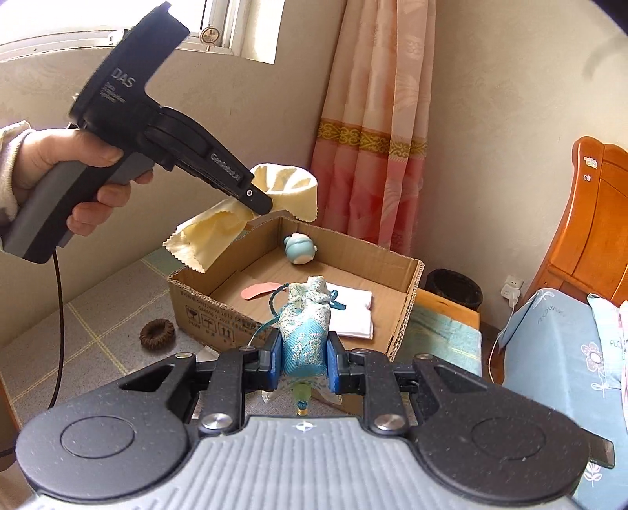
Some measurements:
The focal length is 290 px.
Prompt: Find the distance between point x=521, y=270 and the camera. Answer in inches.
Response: Depth: 39.9 inches.

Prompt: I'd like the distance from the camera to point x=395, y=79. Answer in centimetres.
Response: About 67.7 centimetres.

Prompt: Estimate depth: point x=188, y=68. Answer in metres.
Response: Point x=188, y=68 sits about 0.387 metres away.

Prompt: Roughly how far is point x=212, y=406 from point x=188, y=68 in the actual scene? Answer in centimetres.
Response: My estimate is 53.0 centimetres.

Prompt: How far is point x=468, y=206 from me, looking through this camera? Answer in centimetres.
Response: 104.7 centimetres.

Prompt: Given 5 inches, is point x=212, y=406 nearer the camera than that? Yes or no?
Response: Yes

